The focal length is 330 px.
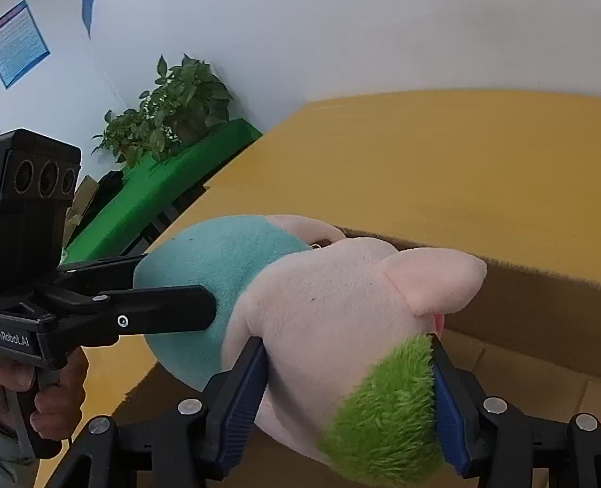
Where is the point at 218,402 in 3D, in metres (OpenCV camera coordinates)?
(-0.023, 0.041, 0.078)

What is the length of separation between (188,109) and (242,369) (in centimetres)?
111.2

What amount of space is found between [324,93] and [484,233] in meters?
0.69

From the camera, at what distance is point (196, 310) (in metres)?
0.13

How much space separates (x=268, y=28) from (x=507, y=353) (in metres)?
0.91

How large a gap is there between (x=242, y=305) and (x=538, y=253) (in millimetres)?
256

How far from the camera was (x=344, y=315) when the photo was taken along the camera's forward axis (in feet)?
0.35

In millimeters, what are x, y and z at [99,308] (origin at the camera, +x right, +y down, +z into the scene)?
(-89, 27, 123)

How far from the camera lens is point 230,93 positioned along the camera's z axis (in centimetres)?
110.3

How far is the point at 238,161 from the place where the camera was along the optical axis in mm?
767

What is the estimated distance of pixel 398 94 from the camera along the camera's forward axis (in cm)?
65.7

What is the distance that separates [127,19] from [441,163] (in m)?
1.59

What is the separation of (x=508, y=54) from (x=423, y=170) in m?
0.32

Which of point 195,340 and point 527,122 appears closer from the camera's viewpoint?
point 195,340

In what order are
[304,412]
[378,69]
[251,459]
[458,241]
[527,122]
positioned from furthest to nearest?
[378,69] → [527,122] → [458,241] → [251,459] → [304,412]

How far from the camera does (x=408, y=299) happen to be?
0.356 ft

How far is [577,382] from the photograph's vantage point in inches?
5.67

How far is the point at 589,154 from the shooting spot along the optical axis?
277mm

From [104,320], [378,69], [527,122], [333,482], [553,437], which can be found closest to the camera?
[553,437]

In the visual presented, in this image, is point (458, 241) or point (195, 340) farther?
point (458, 241)

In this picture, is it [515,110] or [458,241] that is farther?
[515,110]

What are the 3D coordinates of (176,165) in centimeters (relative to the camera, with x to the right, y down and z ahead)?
(-44.9, -27.7, 109.5)

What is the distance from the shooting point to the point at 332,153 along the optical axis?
55.6 cm
